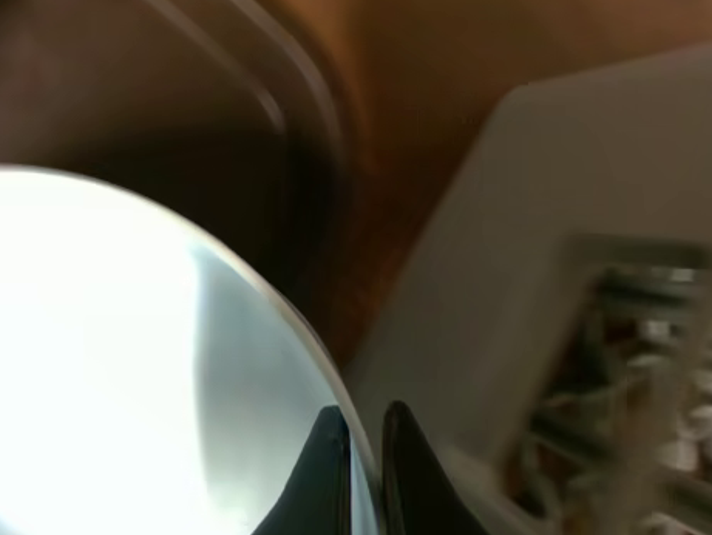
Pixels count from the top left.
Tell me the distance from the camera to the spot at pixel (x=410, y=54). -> 16.7 cm
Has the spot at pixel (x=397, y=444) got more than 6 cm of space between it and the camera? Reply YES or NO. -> YES
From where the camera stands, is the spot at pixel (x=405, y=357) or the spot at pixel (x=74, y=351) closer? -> the spot at pixel (x=74, y=351)
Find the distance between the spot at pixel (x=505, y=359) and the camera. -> 12.0 cm
